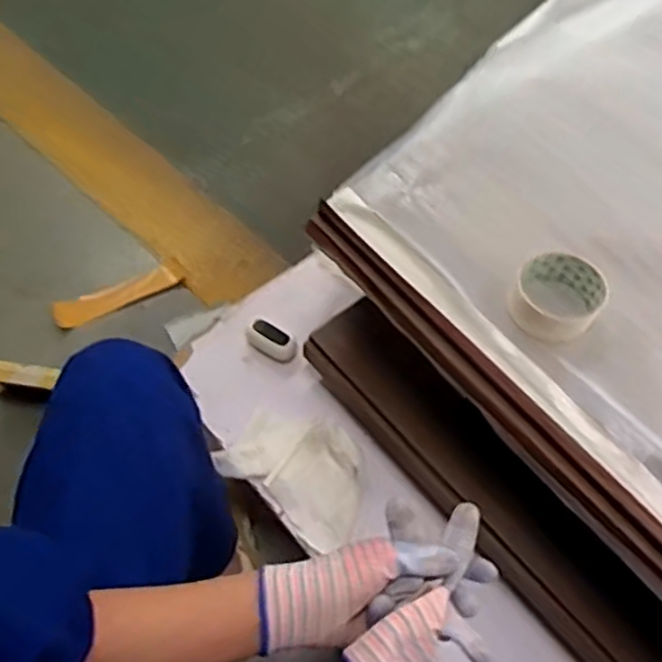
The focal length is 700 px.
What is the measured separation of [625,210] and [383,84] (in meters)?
0.98

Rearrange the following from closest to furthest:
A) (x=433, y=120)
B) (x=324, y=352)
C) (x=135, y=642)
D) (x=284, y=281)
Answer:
1. (x=135, y=642)
2. (x=433, y=120)
3. (x=324, y=352)
4. (x=284, y=281)

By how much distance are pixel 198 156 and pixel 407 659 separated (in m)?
1.45

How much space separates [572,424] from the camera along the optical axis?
0.64 meters

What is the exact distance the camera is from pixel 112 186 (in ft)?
5.62

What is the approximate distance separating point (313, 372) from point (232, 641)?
1.637 feet

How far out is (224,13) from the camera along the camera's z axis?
1836mm

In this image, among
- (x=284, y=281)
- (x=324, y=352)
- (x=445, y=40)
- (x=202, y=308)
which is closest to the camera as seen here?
(x=324, y=352)

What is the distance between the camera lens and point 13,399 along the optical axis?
1.14 m

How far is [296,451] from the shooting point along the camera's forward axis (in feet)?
2.83

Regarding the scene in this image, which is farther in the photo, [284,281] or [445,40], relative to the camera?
[445,40]

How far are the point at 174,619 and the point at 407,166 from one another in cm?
52.5

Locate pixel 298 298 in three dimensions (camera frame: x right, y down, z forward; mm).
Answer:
(-46, -46, 968)

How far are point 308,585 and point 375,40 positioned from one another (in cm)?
139.7

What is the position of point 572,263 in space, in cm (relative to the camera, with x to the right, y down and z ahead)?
(23.8, -6.7, 68.6)

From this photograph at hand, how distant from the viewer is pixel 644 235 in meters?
0.75

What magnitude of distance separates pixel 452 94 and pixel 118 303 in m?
0.69

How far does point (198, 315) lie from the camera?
117.8cm

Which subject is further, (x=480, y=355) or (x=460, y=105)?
(x=460, y=105)

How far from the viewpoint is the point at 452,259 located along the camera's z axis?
2.372 ft

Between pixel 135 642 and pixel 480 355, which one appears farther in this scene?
pixel 480 355

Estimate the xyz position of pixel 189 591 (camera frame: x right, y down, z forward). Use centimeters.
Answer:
(-9.6, 17.7, 47.3)

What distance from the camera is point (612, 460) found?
2.042 ft
